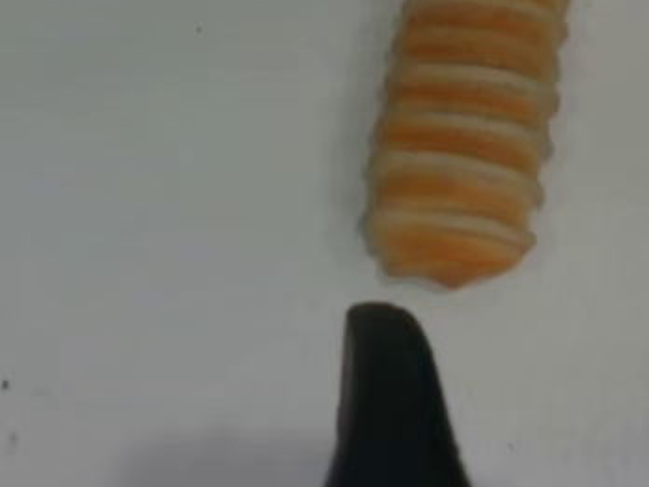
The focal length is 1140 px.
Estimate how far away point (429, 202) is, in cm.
41.8
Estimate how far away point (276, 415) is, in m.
0.433
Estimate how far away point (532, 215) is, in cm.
42.2
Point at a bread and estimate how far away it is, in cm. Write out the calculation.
Pixel: (470, 96)
Endpoints: (382, 86), (555, 115)
Span in pixels = sqrt((555 - 382)^2 + (115 - 86)^2) = 175 px
Physical span: about 6.5 cm
Distance from the camera = focal length * physical span / span in pixels = 1140 * 6.5 / 175 = 42.3 cm
